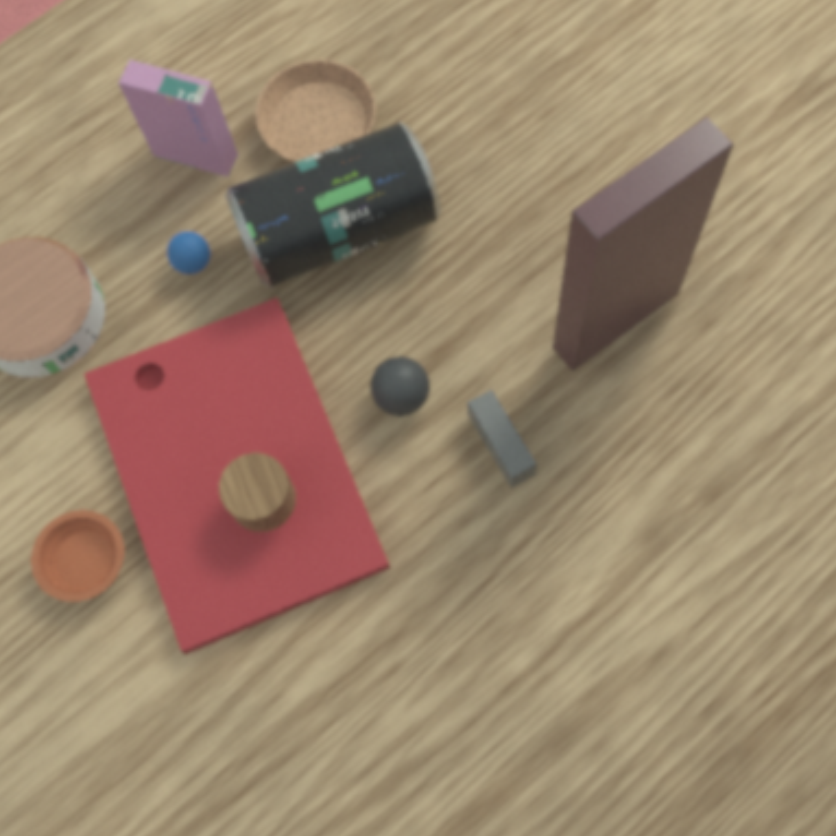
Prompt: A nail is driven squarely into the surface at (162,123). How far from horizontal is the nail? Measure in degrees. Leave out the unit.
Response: 0

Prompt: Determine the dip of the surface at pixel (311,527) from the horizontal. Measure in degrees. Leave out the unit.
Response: 0

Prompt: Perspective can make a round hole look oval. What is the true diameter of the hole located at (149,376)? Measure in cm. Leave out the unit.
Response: 1.9

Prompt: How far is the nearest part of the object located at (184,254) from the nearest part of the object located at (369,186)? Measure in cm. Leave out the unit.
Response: 2.2

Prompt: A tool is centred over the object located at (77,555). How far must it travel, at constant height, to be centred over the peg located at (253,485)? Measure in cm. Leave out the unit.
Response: 11.3

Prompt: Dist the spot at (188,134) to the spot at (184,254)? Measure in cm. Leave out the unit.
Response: 7.8

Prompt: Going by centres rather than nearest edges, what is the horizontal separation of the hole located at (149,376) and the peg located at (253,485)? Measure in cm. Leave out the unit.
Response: 11.0

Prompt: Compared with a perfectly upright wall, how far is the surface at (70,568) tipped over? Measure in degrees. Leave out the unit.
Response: 89

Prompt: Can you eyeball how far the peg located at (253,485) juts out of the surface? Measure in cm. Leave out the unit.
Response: 3.0

